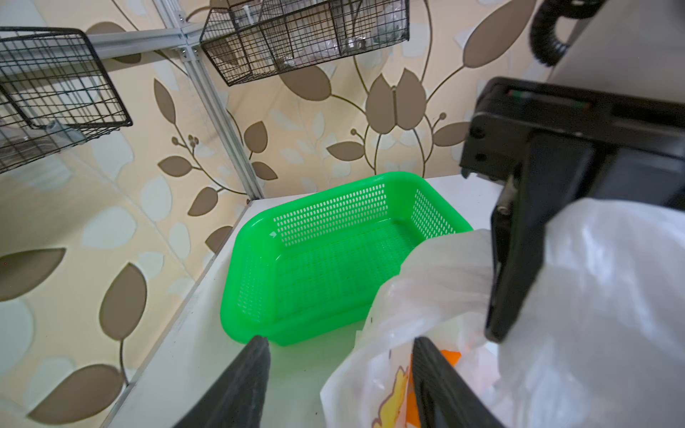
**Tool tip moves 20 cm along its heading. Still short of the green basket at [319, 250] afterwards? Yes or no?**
yes

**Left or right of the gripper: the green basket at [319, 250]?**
left

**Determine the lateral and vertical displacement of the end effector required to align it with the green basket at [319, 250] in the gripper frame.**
left: 4.6 cm, down: 20.9 cm

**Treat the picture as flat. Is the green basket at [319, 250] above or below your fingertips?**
above

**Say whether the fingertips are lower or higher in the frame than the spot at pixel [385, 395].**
higher

